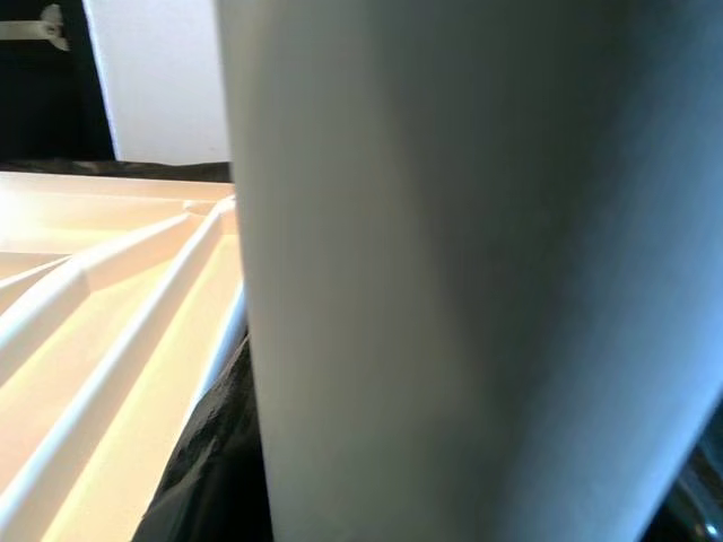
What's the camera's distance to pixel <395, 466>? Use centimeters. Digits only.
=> 6.5
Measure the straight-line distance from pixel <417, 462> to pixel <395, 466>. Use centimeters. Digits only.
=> 0.3
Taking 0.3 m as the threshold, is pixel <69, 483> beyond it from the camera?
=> No
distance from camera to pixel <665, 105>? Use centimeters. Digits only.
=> 4.3
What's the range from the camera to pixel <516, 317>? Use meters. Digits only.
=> 0.054
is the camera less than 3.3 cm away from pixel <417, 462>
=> No
